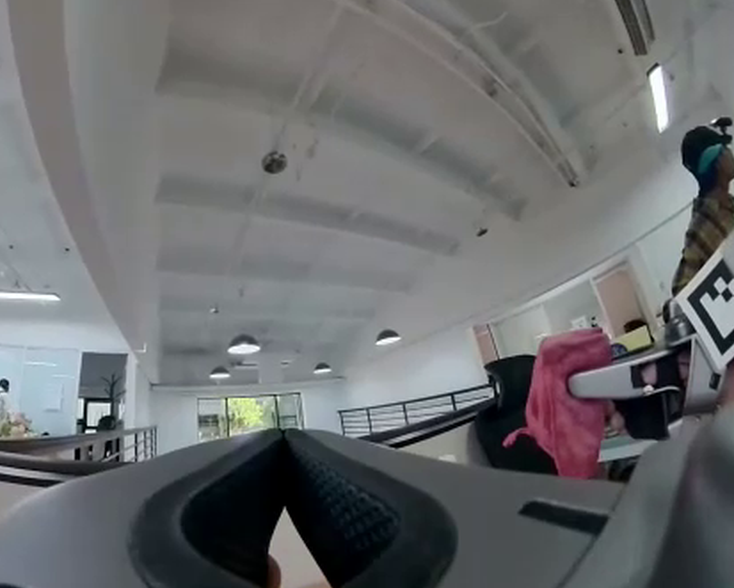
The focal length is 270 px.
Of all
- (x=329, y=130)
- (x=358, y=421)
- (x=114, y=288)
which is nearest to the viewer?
(x=114, y=288)

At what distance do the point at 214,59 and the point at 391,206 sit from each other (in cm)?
298.2

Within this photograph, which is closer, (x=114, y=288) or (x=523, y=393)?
(x=523, y=393)

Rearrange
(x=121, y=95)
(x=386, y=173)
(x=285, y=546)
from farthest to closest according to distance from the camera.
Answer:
(x=386, y=173)
(x=121, y=95)
(x=285, y=546)

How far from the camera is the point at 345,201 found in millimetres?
3676

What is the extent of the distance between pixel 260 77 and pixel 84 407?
5034 millimetres

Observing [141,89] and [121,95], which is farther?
[141,89]

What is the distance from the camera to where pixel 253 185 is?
2908 mm

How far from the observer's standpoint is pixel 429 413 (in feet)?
17.665

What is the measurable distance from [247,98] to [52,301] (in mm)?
4315

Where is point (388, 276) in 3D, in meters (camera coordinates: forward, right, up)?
(5.642, 0.440, 0.362)

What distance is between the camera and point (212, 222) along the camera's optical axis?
9.987ft

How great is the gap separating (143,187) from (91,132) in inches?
60.89

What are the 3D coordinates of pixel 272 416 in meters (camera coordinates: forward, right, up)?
(5.609, -2.058, -2.885)

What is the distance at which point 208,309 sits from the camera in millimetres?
4513

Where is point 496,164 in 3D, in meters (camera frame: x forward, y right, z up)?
(3.662, 1.893, 1.783)

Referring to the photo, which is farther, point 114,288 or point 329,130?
point 329,130

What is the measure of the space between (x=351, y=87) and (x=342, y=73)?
172mm

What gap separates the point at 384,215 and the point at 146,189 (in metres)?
3.270

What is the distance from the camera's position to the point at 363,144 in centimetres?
267.0

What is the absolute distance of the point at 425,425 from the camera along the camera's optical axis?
0.750 meters

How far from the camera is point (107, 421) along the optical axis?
5.639 feet

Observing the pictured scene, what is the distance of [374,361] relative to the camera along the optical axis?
21.158ft
